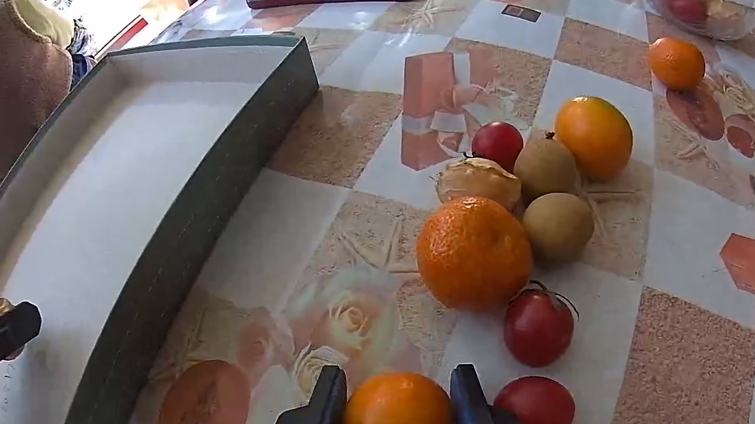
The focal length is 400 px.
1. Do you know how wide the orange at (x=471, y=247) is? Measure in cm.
around 3.6 cm
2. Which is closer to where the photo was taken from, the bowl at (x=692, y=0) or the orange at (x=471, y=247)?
the orange
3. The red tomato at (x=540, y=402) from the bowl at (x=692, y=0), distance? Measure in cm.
around 31.3 cm
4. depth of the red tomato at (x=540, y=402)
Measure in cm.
around 10.5 cm
